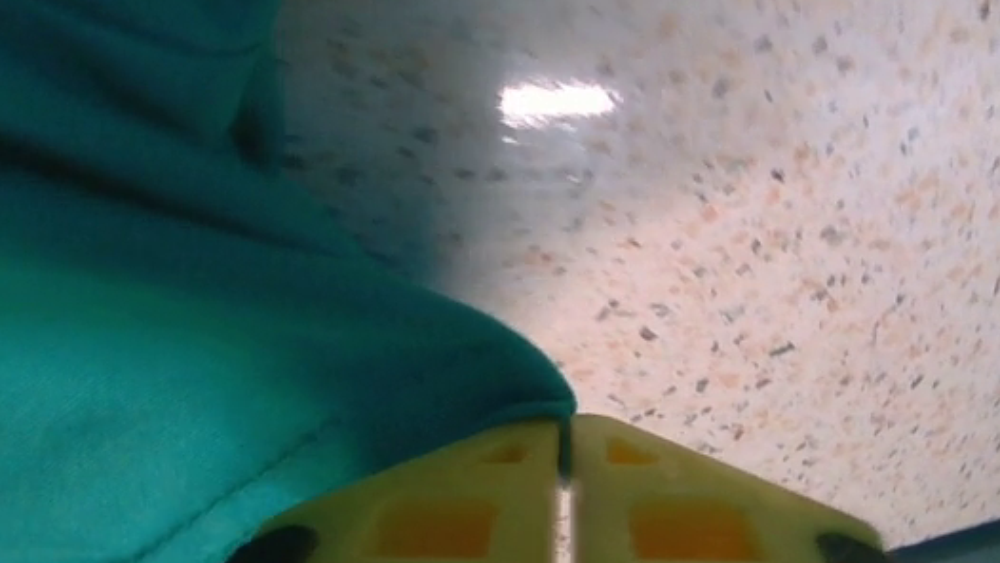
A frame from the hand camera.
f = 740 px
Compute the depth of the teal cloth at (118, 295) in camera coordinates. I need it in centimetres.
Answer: Depth: 8.4 cm.
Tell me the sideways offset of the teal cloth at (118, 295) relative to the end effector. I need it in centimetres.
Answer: Maybe 5.1 cm left.
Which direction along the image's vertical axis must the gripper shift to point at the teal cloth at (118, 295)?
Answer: Shift up, then it points at the teal cloth at (118, 295).
